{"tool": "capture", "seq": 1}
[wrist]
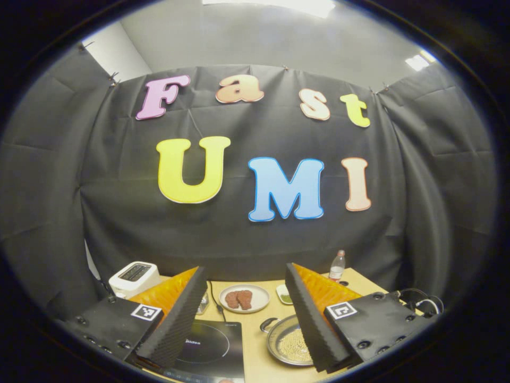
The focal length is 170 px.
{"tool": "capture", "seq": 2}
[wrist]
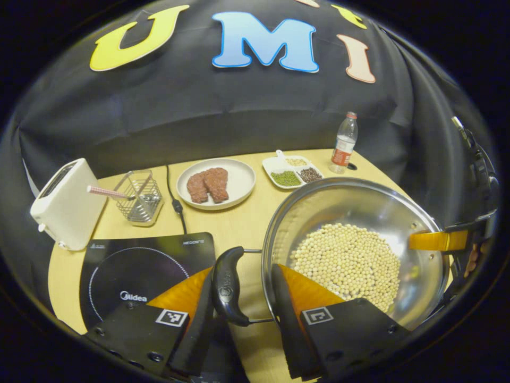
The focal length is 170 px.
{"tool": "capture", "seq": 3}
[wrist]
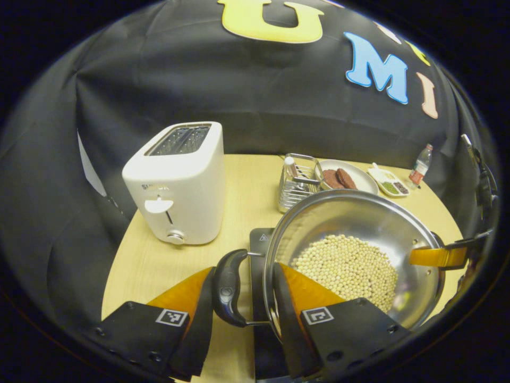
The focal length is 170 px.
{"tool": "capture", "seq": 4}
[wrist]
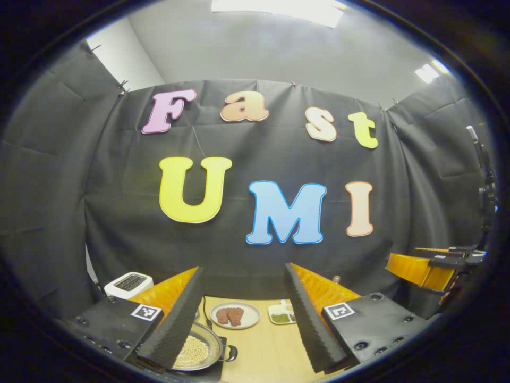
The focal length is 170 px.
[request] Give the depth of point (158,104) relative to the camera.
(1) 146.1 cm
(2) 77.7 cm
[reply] (2)
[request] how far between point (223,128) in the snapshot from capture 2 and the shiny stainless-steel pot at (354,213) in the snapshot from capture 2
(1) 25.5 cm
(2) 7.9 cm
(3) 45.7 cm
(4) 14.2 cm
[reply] (3)
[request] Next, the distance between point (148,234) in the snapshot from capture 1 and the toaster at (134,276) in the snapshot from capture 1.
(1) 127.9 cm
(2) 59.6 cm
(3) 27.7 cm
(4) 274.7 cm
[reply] (3)
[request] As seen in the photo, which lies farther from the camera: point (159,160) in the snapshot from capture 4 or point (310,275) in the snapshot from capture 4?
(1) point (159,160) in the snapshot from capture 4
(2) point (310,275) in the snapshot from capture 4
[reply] (1)
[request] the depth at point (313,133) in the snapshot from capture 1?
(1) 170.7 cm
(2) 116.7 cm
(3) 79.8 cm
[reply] (3)
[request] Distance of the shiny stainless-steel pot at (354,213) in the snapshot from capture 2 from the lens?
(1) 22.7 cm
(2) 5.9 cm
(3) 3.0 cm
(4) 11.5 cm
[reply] (1)
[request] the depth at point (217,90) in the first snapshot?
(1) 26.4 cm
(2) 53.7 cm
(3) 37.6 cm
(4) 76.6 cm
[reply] (4)
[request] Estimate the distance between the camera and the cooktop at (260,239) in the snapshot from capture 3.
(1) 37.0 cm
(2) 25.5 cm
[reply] (2)
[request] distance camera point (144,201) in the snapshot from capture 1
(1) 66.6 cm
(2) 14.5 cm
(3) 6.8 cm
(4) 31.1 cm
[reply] (1)
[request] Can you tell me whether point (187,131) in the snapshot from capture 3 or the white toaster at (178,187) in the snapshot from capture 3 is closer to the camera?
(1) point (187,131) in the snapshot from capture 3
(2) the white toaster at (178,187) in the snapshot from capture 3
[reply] (2)
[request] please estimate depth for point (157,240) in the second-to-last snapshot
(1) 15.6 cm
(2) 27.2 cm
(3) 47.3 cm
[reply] (2)
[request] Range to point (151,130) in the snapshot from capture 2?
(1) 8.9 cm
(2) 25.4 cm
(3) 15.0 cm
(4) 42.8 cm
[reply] (4)
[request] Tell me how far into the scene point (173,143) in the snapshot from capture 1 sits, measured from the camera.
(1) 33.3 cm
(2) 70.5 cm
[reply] (2)
